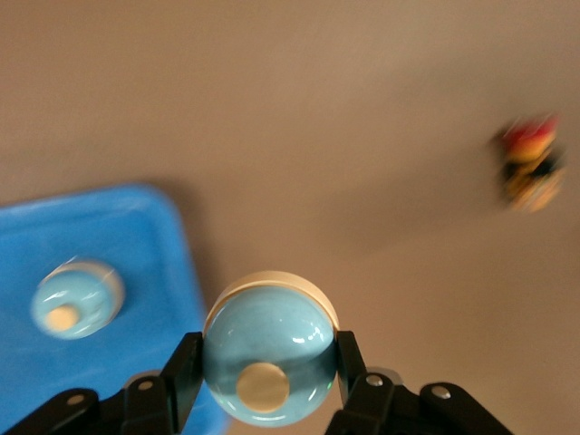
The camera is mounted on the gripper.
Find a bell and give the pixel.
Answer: (263, 349)
